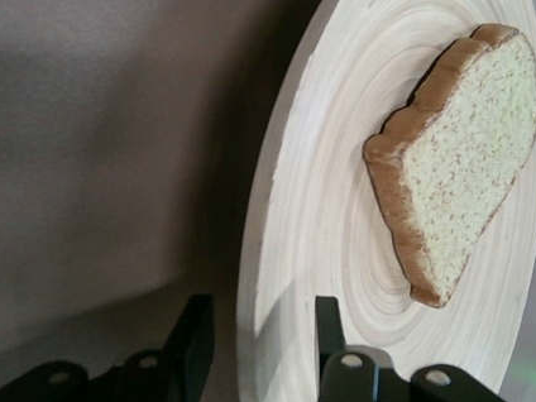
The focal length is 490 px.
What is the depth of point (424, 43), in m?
0.241
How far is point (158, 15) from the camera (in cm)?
15.2
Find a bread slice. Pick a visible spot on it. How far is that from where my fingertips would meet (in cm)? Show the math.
Where the fingertips would meet: pixel (262, 342), depth ≈ 16.4 cm
Bread slice: pixel (448, 154), depth ≈ 24.6 cm
Forward = object depth − fingertip depth = 24.6 − 16.4 = 8.2 cm
Right of the fingertips ≈ 8.8 cm
Down from the fingertips ≈ -6.3 cm
Total distance = √(forward² + right² + down²) = √(8.2² + 8.8² + (-6.3)²) = 13.6 cm
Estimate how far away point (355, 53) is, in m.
0.186
